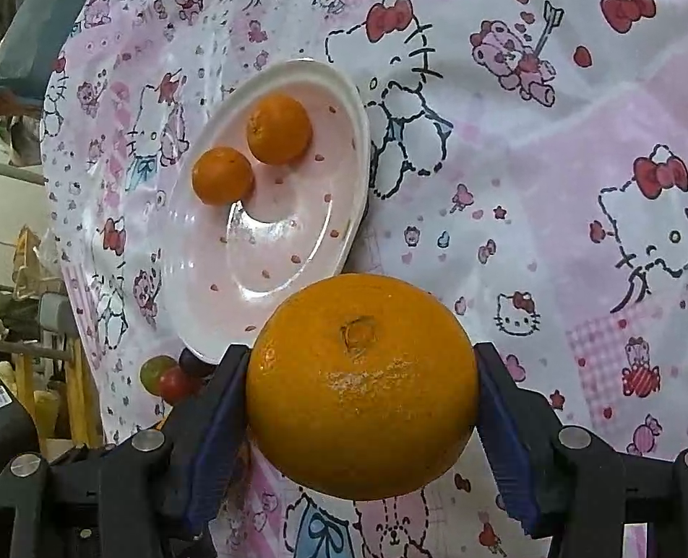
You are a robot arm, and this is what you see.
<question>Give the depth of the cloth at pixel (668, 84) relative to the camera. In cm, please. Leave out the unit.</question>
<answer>13.3</answer>
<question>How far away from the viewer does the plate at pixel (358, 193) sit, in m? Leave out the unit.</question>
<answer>0.207</answer>
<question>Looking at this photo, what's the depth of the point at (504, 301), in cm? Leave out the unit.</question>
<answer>16.7</answer>
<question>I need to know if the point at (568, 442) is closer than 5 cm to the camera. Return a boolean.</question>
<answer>false</answer>
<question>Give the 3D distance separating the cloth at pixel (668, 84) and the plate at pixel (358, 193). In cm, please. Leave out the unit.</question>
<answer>15.0</answer>
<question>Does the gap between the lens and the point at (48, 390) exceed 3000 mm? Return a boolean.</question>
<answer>false</answer>
